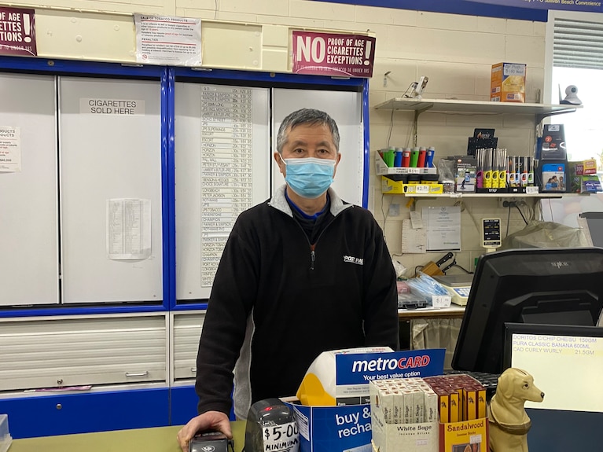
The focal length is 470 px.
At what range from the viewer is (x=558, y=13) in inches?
145

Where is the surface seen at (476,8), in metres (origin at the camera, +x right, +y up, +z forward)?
(1.30, 1.62, 3.49)

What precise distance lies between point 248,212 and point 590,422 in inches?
43.2

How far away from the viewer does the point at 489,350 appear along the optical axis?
4.17 feet

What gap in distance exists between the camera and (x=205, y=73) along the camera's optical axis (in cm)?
264

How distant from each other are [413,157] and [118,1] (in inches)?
84.8

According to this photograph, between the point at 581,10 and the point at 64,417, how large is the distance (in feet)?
11.2

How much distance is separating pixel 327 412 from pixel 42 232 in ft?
7.35

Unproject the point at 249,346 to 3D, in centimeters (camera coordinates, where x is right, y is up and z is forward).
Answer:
(-18, -41, 163)

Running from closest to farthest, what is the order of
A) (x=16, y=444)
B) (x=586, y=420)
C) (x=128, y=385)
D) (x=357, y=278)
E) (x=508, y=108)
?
(x=586, y=420) < (x=16, y=444) < (x=357, y=278) < (x=128, y=385) < (x=508, y=108)

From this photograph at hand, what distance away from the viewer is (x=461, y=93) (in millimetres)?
3527

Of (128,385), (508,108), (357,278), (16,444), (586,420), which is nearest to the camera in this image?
(586,420)

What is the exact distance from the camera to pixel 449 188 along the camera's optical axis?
3196 millimetres

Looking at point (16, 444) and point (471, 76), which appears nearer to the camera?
point (16, 444)

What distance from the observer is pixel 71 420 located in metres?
2.57

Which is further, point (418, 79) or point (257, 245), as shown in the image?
point (418, 79)

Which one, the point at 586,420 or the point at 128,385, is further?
the point at 128,385

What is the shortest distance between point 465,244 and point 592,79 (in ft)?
5.89

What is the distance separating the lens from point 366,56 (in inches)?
105

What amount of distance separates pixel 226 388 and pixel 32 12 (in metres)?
2.11

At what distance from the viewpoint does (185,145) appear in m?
2.71

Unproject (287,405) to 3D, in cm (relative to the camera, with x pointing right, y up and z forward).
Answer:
(-3, -38, 100)

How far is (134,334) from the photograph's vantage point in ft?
8.75
